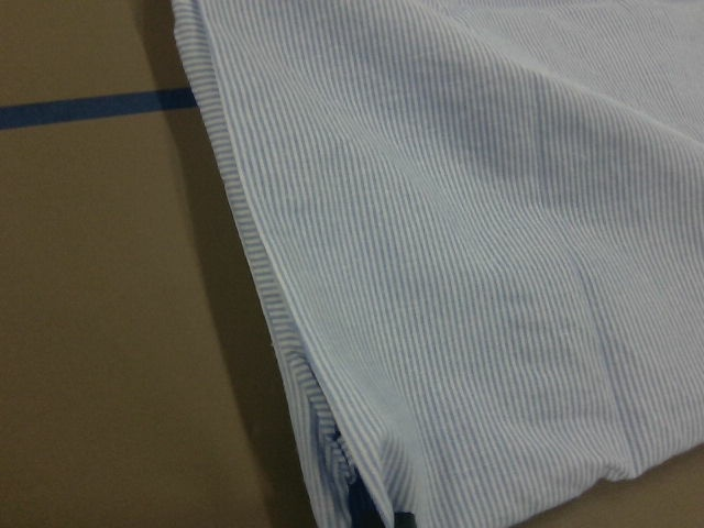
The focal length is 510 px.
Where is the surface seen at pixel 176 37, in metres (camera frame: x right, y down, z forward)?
(-0.073, -0.095, 0.211)

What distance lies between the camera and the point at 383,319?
0.190 metres

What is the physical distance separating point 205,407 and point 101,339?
0.042 meters

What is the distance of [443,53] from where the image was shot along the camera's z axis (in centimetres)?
22.1

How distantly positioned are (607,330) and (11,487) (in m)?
0.214

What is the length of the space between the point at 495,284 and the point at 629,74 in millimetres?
156

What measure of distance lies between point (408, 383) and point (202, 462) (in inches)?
2.92

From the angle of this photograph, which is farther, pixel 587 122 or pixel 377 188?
pixel 587 122

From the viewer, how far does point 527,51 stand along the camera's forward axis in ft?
0.833

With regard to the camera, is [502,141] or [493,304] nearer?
[493,304]

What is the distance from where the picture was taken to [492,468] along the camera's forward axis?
17.6 cm

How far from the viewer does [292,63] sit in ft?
0.703

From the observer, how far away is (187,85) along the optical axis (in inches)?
8.47

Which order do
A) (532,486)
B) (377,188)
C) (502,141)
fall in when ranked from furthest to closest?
(502,141) > (377,188) > (532,486)

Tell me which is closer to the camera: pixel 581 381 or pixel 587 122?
pixel 581 381

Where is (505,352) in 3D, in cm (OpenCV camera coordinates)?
(5.8, 3.3, 19.5)

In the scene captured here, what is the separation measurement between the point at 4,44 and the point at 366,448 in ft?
0.679

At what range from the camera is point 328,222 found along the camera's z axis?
7.71 inches

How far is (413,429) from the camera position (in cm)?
17.5

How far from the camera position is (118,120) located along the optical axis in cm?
20.2

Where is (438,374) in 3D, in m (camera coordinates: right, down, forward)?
(0.031, 0.039, 0.187)

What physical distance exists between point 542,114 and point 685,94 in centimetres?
10.8

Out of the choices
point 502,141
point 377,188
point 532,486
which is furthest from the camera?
point 502,141
